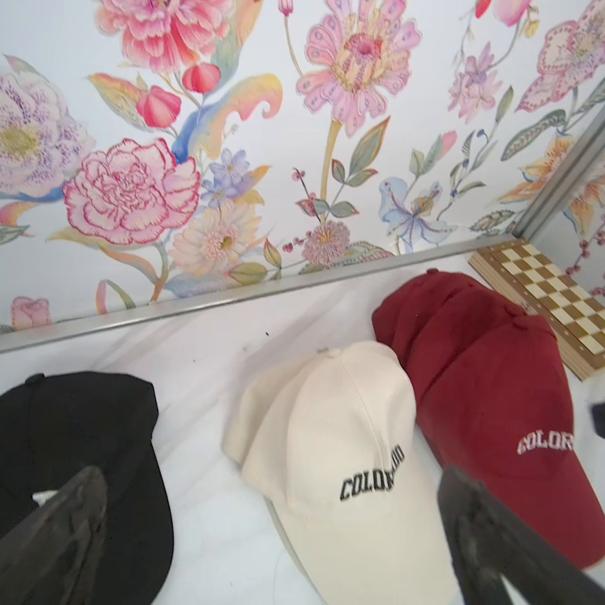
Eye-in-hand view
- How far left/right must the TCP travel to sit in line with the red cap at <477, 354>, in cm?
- right by 21.7 centimetres
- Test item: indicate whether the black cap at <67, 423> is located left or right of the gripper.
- left
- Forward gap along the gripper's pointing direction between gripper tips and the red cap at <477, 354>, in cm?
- 23.2 centimetres
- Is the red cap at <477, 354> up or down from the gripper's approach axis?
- down
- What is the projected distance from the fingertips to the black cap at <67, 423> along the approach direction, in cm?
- 15.7 centimetres
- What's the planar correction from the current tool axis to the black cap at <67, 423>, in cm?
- left by 18.1 centimetres and down by 14.2 centimetres
